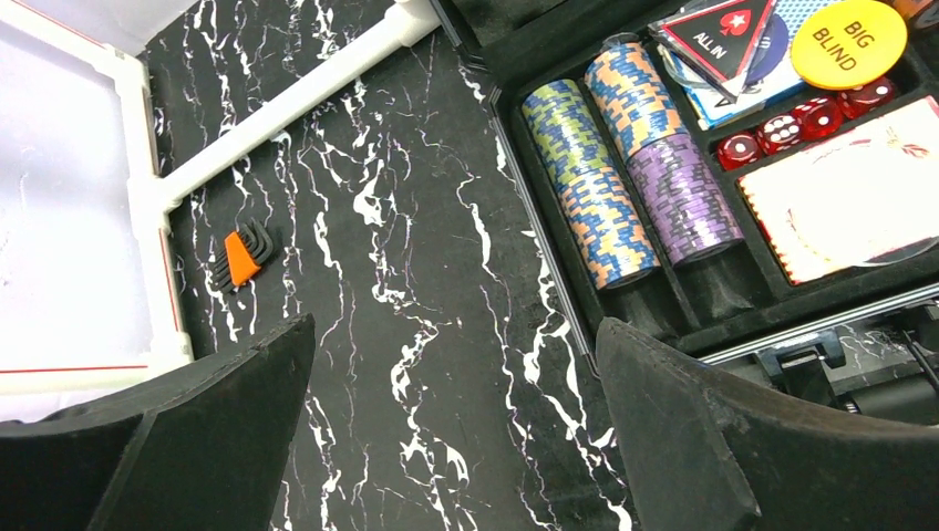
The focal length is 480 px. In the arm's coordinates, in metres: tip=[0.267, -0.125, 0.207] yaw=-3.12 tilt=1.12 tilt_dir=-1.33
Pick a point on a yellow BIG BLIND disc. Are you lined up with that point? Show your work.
Yellow BIG BLIND disc: pixel (849, 43)
Going straight down, the gripper lands at: (574, 347)
Error right in the picture ~ 0.160 m
Error up in the picture ~ 0.154 m
Picture right, in the arm's axes = (cos(yaw), sin(yaw)) = (cos(-3.12), sin(-3.12)) = (-1.000, -0.022)
Picture up, in the arm's axes = (-sin(yaw), cos(yaw)) = (0.022, -1.000)
Move = error right * picture right + error up * picture up = 0.160 * (-1.000, -0.022) + 0.154 * (0.022, -1.000) = (-0.157, -0.158) m
New position = tip + move = (0.267, -0.125) + (-0.157, -0.158) = (0.110, -0.283) m
Length of the move = sqrt((-0.157)**2 + (-0.158)**2) = 0.223 m
Lined up (within 0.02 m)? 0.223 >= 0.02, so no
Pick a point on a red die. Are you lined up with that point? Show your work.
Red die: pixel (738, 149)
Going straight down, the gripper lands at: (574, 347)
Error right in the picture ~ 0.105 m
Error up in the picture ~ 0.110 m
Picture right, in the arm's axes = (cos(yaw), sin(yaw)) = (cos(-3.12), sin(-3.12)) = (-1.000, -0.022)
Picture up, in the arm's axes = (-sin(yaw), cos(yaw)) = (0.022, -1.000)
Move = error right * picture right + error up * picture up = 0.105 * (-1.000, -0.022) + 0.110 * (0.022, -1.000) = (-0.103, -0.112) m
New position = tip + move = (0.267, -0.125) + (-0.103, -0.112) = (0.164, -0.237) m
Length of the move = sqrt((-0.103)**2 + (-0.112)**2) = 0.152 m
Lined up (within 0.02 m)? 0.152 >= 0.02, so no
